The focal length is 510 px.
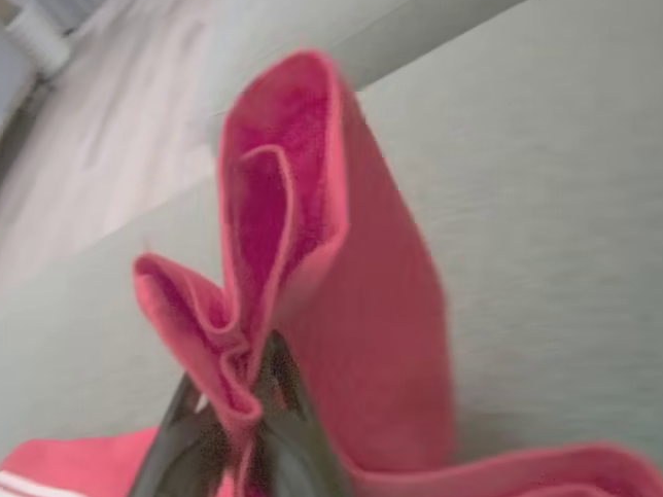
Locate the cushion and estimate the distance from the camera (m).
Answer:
(656, 255), 0.209 m

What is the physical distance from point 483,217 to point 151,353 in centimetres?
21.5

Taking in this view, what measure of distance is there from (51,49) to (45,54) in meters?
0.052

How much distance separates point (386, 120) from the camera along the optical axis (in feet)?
1.153

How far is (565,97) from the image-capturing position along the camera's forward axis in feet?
0.922

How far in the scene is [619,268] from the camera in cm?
21.1

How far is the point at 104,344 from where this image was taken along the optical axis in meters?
0.359

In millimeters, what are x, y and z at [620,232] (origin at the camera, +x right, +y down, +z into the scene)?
(110, -5, 221)

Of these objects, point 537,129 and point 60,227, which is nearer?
point 537,129

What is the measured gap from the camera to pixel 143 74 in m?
2.045

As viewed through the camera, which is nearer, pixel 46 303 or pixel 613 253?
pixel 613 253

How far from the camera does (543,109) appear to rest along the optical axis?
0.284 m

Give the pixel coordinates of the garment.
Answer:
(357, 326)

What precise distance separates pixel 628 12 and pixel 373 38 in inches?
11.06

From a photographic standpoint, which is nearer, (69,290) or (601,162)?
(601,162)

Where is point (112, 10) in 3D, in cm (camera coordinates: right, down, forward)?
(-140.6, -154.2, 323.4)

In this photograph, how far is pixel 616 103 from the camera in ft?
0.860

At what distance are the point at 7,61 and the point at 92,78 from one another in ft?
1.946

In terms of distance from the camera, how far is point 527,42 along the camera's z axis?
1.086 ft
